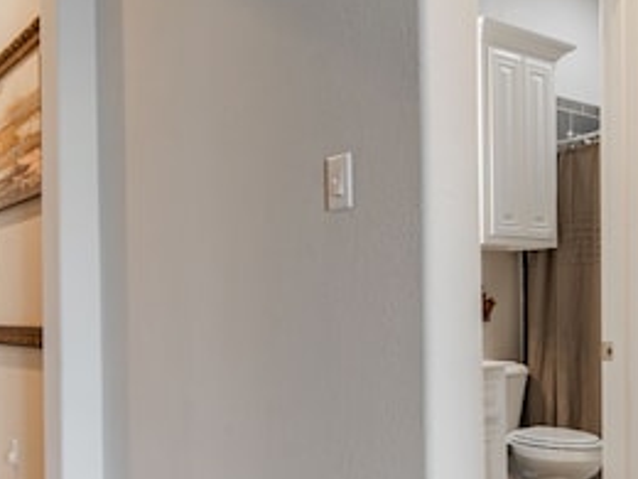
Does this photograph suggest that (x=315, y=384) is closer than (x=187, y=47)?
Yes

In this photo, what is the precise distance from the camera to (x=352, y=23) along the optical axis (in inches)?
62.0

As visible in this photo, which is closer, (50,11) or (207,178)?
(207,178)

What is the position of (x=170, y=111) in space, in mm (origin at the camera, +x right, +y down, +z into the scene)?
(-431, -358, 2186)

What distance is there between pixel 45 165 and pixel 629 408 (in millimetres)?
1997

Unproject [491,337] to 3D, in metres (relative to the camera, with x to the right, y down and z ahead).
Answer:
(0.89, 0.52, 3.98)

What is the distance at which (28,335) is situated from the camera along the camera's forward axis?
3105 millimetres

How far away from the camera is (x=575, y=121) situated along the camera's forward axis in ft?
13.8

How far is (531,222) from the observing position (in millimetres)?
3605

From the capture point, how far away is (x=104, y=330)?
2497 millimetres

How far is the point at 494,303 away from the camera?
394 cm

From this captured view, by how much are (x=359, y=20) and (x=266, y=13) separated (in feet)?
1.14

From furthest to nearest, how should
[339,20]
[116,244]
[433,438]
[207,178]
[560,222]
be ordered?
[560,222] > [116,244] > [207,178] > [339,20] > [433,438]

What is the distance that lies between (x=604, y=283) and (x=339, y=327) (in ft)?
3.16

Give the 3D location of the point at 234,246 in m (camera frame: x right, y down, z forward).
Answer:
(-0.22, 0.02, 1.88)

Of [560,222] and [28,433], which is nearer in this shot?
[28,433]

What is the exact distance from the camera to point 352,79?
157cm

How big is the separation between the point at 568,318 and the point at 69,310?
249 cm

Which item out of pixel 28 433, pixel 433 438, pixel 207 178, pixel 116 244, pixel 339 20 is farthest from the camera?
pixel 28 433

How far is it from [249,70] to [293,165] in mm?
309

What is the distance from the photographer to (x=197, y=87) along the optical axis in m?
2.06

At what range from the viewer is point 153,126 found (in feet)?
7.43

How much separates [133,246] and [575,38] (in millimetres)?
2867
